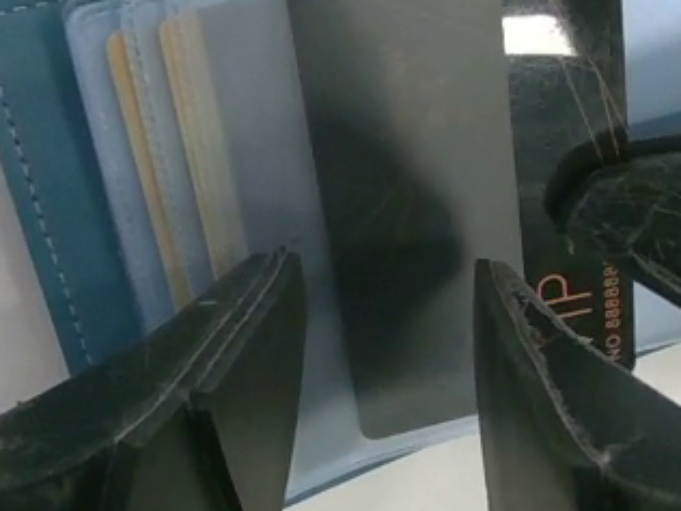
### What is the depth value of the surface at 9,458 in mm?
around 73 millimetres

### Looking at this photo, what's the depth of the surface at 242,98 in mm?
around 143 millimetres

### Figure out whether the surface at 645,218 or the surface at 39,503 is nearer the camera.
the surface at 39,503

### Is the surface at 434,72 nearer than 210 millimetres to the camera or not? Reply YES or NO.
YES

